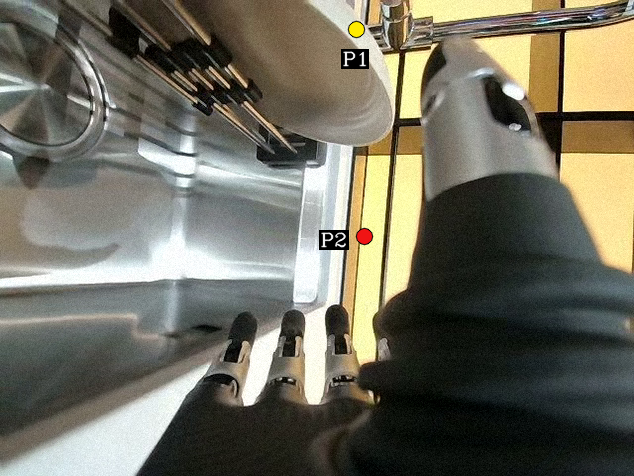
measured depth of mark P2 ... 439mm
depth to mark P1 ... 132mm
